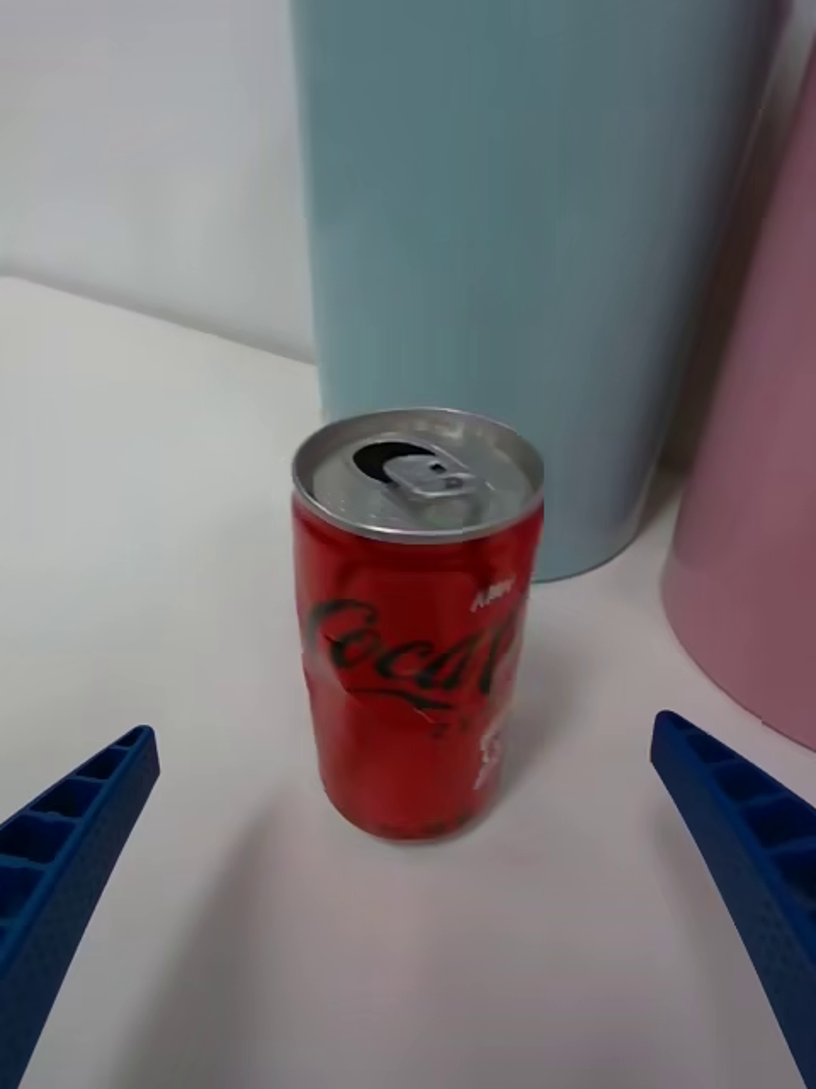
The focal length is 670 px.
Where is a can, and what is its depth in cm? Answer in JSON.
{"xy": [415, 565], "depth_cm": 12.0}
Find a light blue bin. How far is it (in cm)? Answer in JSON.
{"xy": [544, 222], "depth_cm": 18.6}
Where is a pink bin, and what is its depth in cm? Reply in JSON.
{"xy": [740, 575], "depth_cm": 20.8}
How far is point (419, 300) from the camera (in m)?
0.21
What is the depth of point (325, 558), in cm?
12.7
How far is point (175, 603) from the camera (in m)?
0.26
